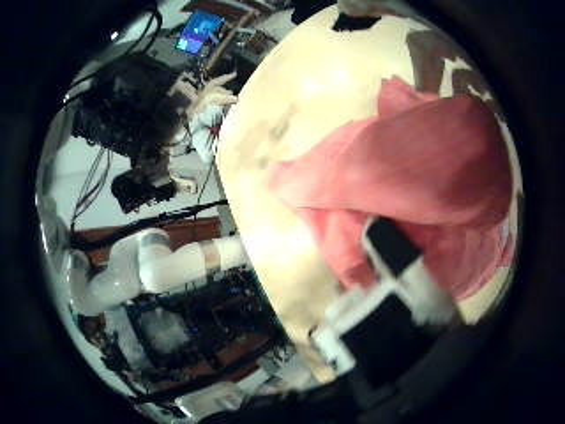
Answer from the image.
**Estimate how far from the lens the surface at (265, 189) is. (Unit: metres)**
about 0.286 metres

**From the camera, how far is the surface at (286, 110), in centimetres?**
about 23.1 centimetres

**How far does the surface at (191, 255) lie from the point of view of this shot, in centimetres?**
about 27.3 centimetres

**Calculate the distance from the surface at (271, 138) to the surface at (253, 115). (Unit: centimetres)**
about 11.4 centimetres

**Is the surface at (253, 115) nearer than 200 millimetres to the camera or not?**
nope

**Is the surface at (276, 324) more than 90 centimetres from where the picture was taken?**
nope

